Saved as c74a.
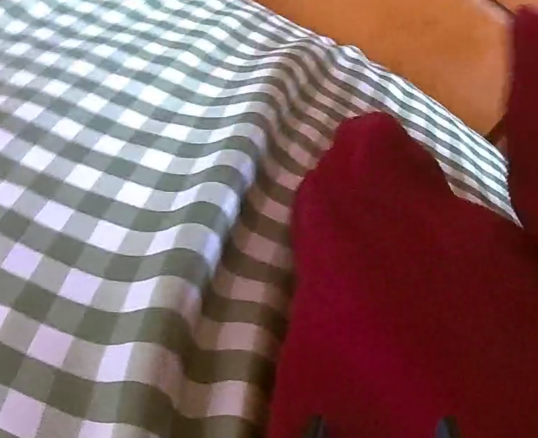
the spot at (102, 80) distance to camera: 10.6 in
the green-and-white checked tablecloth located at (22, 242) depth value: 6.7 in
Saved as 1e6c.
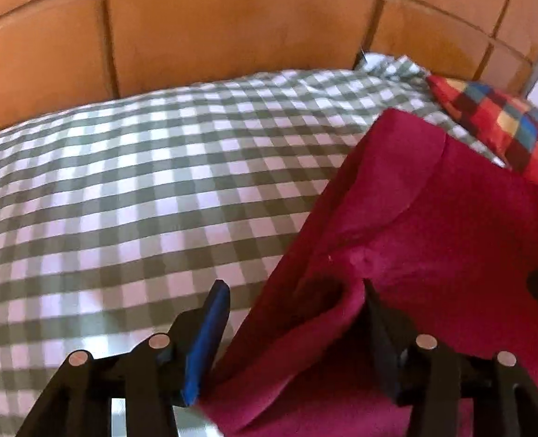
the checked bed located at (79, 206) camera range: 7.1 in
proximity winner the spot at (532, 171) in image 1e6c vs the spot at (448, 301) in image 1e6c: the spot at (448, 301) in image 1e6c
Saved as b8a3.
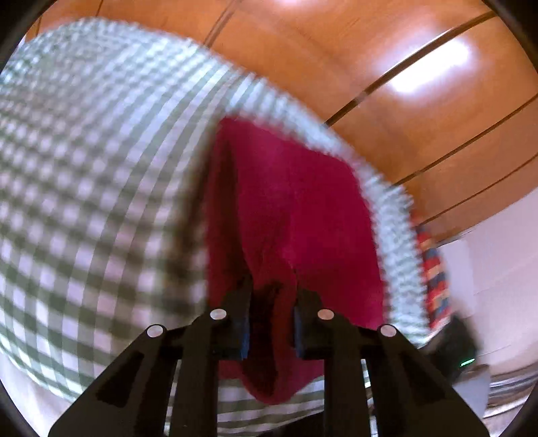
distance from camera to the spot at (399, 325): 14.2 in
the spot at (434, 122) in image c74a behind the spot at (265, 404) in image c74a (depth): 10.3 in
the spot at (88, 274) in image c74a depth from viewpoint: 6.8 in
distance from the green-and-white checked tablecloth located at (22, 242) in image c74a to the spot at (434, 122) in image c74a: 14.8 in
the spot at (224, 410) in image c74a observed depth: 5.8 in
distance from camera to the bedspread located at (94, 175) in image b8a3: 5.6 in
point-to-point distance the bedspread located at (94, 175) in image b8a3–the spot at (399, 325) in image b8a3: 22.8 in
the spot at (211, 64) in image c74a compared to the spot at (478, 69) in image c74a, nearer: the spot at (211, 64) in image c74a
